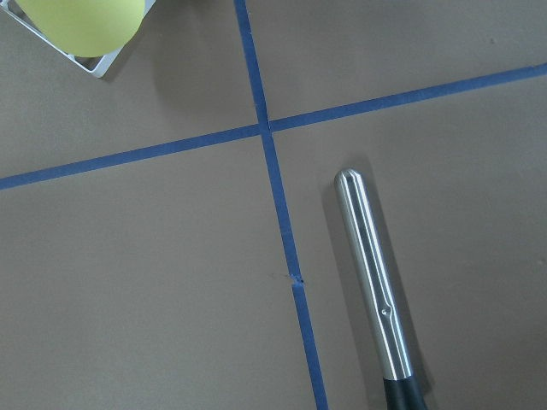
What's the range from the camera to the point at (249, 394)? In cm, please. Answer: 34.5 centimeters
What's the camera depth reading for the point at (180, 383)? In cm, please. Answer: 34.8 centimeters
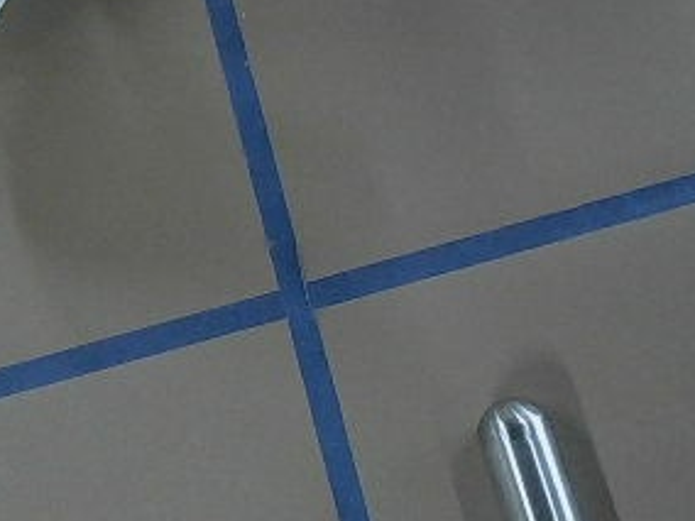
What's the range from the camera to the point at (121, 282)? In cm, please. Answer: 40.2 centimeters
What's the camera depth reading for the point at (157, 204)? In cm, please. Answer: 40.2 centimeters
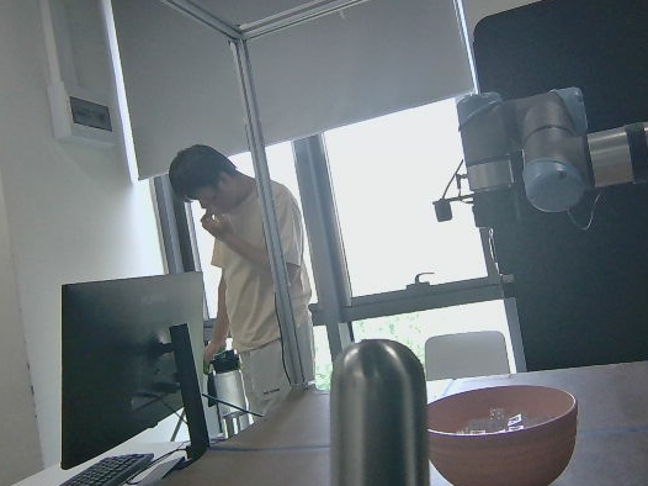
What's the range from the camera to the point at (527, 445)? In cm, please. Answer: 60.6 centimeters
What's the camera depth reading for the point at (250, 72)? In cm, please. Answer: 148.0 centimeters
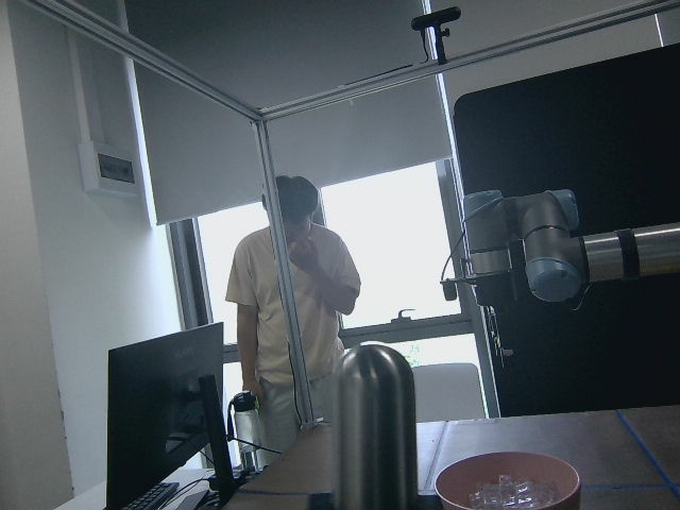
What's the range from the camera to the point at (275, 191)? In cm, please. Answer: 146.3 centimeters
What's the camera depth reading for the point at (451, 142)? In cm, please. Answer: 251.5 centimeters
